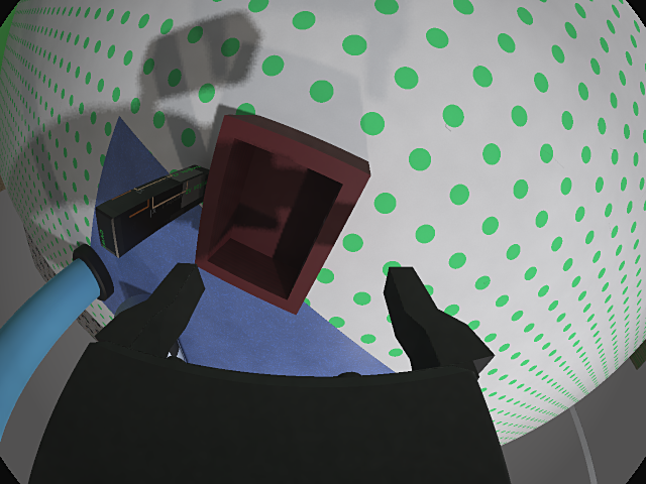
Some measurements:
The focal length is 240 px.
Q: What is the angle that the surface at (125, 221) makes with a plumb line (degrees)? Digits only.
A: 0
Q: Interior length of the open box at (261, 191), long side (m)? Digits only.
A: 0.076
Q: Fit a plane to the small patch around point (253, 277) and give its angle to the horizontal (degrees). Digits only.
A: 89
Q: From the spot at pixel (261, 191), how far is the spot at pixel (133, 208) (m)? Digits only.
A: 0.077
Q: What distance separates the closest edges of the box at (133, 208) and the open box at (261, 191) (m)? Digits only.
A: 0.020
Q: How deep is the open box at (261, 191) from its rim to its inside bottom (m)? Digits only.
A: 0.032
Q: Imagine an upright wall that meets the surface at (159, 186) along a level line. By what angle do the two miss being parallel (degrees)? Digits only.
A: 0
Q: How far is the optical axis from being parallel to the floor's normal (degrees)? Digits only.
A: 29
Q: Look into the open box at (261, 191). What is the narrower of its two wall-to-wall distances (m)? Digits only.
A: 0.055
